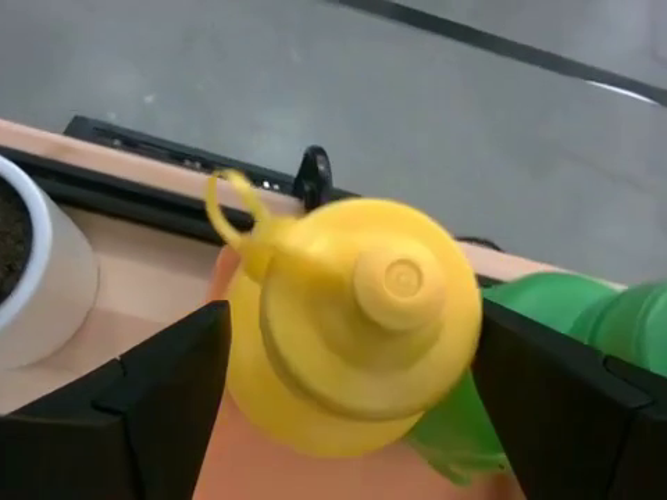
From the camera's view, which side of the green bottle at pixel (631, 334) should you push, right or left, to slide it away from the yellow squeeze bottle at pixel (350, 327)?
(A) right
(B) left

(B)

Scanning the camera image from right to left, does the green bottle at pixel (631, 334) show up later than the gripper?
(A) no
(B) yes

(A)

